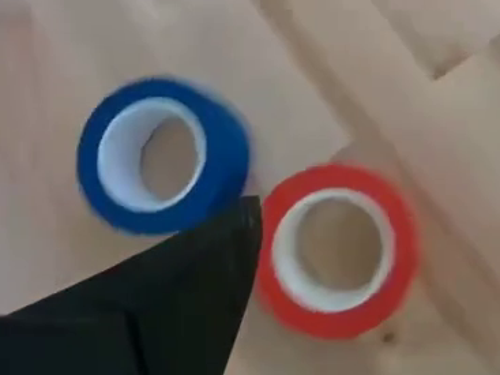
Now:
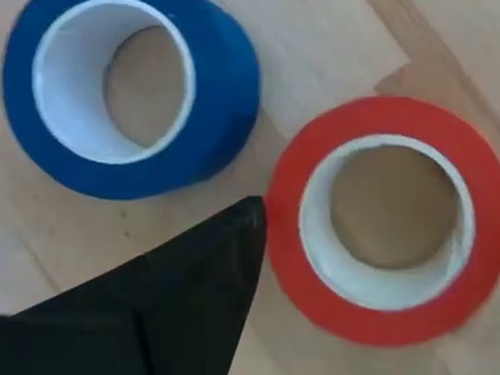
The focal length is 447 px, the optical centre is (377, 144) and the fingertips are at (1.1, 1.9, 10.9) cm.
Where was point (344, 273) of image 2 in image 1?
[303, 289]
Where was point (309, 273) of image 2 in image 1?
[278, 288]
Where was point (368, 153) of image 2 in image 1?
[323, 203]
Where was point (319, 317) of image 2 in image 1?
[285, 316]
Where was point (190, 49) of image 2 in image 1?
[203, 130]
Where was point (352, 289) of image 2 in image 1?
[308, 299]
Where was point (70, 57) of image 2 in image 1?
[121, 141]
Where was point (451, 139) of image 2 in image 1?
[375, 192]
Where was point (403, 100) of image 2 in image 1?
[348, 166]
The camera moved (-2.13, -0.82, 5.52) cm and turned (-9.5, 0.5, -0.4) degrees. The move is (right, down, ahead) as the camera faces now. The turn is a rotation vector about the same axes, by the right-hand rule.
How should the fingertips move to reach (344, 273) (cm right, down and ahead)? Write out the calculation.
Match in image 1: (303, 289)
Lens distortion: small
Without the rotation = (303, 289) rotated by (9.5, -0.5, 0.4) degrees = (301, 210)
Parallax in y = 210 − 273 = -63 px
Pixels from centre = 210 − 144 = 66 px
Depth = (focal length × move down − pixels from centre × move ahead) ÷ parallax = (447 × (-0.82) − 66 × 5.52) ÷ (-63) = (-366.54 − 364.32) ÷ (-63) = -730.86 ÷ (-63) = 11.6 cm
Right of the camera = (x − centre x) × depth ÷ focal length = (344 − 377) × 11.6 ÷ 447 = -0.9 cm
Down from the camera = (y − centre y) × depth ÷ focal length = (273 − 144) × 11.6 ÷ 447 = 3.3 cm
Offset = (right, down, depth) − fingertips = (-0.9, 3.3, 11.6) − (1.1, 1.9, 10.9) = (-2.0, 1.4, 0.7) cm
Is that point where the fingertips would close? maybe
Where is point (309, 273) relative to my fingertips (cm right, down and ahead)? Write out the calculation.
Match in image 1: (278, 288)
Lens distortion: small
Without the rotation = (278, 288) rotated by (9.5, -0.5, 0.4) degrees = (277, 209)
Parallax in y = 209 − 273 = -64 px
Pixels from centre = 209 − 144 = 65 px
Depth = (focal length × move down − pixels from centre × move ahead) ÷ parallax = (447 × (-0.82) − 65 × 5.52) ÷ (-64) = (-366.54 − 358.8) ÷ (-64) = -725.34 ÷ (-64) = 11.3 cm
Right of the camera = (x − centre x) × depth ÷ focal length = (309 − 377) × 11.3 ÷ 447 = -1.7 cm
Down from the camera = (y − centre y) × depth ÷ focal length = (273 − 144) × 11.3 ÷ 447 = 3.3 cm
Offset = (right, down, depth) − fingertips = (-1.7, 3.3, 11.3) − (1.1, 1.9, 10.9) = (-2.8, 1.4, 0.4) cm
Is that point where the fingertips would close? maybe
